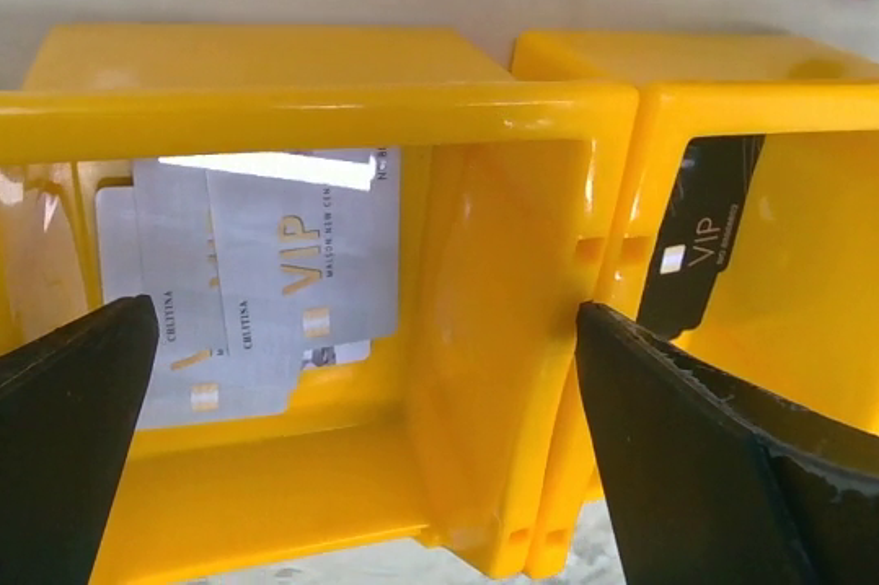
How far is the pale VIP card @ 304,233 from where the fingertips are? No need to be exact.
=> about 6 centimeters
